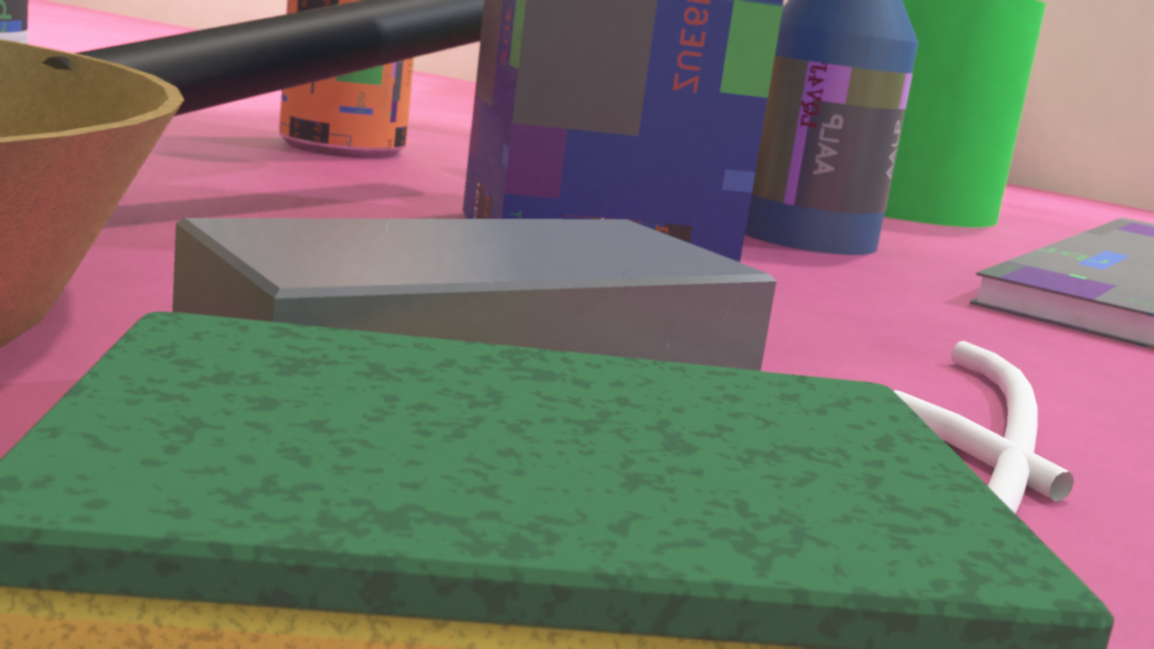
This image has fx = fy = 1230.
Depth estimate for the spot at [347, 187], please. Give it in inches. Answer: 17.1 inches.
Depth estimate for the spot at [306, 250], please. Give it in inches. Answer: 7.9 inches.
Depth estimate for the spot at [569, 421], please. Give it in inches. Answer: 5.9 inches.
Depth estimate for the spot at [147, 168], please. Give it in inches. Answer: 16.6 inches.
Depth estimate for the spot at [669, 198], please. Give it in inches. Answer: 13.9 inches.
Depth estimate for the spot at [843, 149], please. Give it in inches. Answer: 16.5 inches.
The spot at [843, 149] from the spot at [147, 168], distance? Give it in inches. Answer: 9.4 inches.
